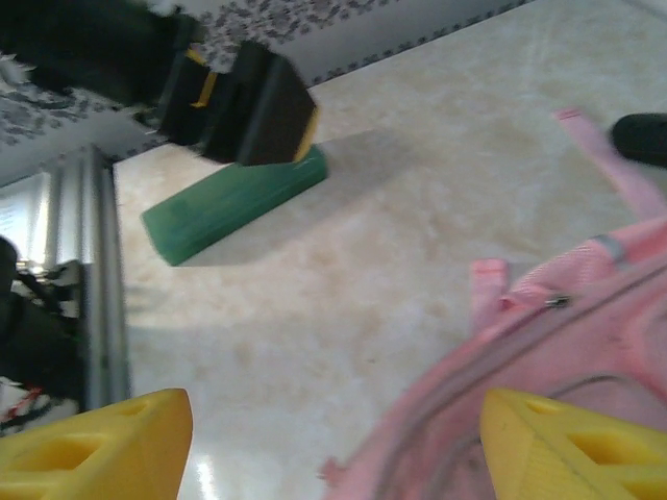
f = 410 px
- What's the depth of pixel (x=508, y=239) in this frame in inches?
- Roughly 14.3 inches from the viewpoint.
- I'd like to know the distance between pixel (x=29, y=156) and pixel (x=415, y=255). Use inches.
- Just about 20.9 inches.
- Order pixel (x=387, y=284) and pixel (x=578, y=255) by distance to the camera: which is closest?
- It looks like pixel (x=578, y=255) is nearer.
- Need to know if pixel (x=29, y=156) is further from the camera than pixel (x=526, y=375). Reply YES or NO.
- YES.
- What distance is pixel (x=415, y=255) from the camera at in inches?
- Looks like 14.6 inches.
